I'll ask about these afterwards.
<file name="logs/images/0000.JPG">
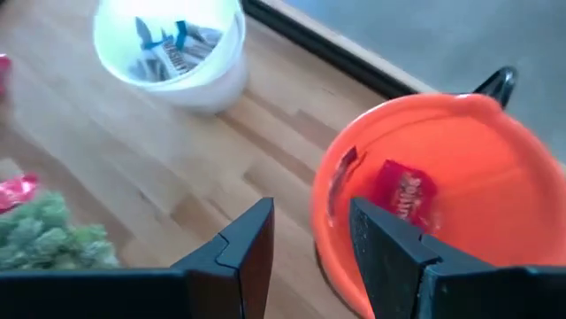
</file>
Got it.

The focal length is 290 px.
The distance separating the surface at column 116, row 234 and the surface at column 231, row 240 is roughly 0.357 metres.
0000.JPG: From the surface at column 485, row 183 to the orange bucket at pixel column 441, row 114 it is 0.078 metres.
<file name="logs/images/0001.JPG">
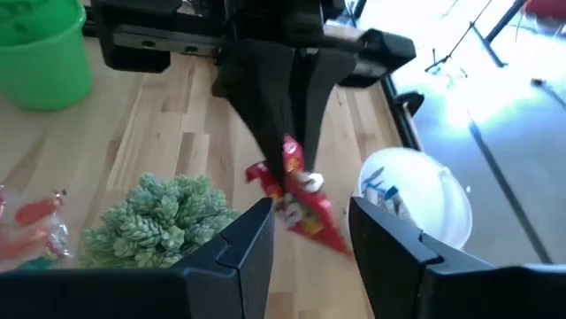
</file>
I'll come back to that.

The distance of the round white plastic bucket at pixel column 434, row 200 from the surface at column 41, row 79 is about 0.574 metres.
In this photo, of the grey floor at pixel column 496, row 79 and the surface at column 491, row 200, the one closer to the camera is the surface at column 491, row 200.
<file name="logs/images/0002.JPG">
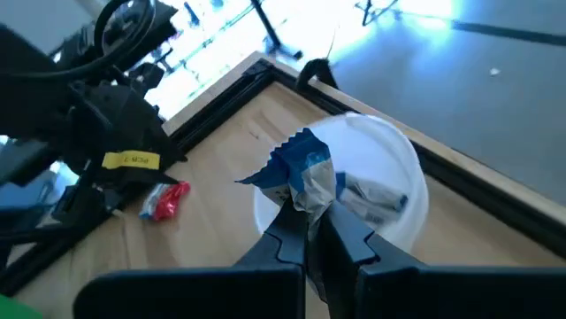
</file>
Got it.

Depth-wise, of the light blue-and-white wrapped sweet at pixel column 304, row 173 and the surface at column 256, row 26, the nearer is the light blue-and-white wrapped sweet at pixel column 304, row 173.
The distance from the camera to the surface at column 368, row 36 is 2.206 metres.
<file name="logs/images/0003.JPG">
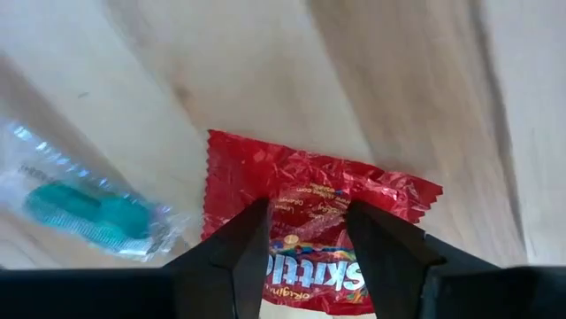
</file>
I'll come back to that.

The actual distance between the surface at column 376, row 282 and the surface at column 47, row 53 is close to 0.109 metres.
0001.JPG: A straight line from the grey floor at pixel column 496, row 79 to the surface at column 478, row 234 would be 1.718 metres long.
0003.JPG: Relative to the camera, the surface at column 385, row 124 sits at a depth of 0.079 metres.
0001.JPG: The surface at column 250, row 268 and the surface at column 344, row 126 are 0.516 metres apart.
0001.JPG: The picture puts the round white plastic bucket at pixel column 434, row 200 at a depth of 0.399 metres.
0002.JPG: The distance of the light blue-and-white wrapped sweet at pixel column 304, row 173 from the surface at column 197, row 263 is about 0.372 metres.
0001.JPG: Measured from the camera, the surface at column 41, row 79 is 0.395 metres away.
